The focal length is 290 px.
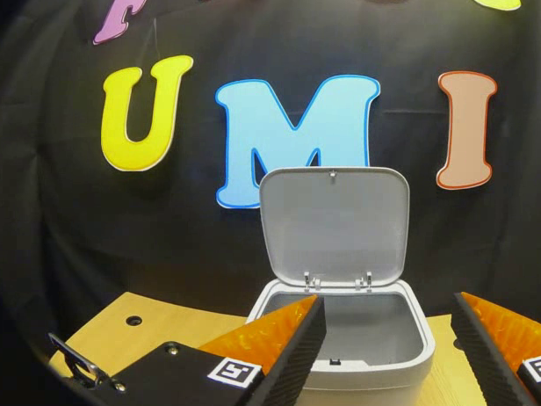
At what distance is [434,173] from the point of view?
504mm

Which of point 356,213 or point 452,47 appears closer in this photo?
point 356,213

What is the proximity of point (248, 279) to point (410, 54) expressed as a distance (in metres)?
0.682

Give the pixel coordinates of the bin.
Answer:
[364,374]

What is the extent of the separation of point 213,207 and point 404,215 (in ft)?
1.409

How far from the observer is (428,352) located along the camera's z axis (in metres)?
0.208

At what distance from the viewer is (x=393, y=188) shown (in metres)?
0.306

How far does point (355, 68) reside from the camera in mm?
500

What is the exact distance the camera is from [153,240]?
0.694 meters

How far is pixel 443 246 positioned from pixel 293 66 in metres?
0.569

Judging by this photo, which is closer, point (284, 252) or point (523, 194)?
point (284, 252)

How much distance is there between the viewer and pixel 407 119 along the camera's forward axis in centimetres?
49.2

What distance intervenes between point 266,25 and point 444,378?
3.085 feet

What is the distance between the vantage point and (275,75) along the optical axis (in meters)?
0.541

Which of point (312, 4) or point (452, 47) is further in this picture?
point (312, 4)

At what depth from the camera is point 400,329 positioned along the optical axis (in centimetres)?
35.7

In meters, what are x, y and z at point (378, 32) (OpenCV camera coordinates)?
(0.197, -0.422, 0.474)

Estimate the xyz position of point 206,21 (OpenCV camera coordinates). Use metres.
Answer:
(-0.221, -0.491, 0.569)
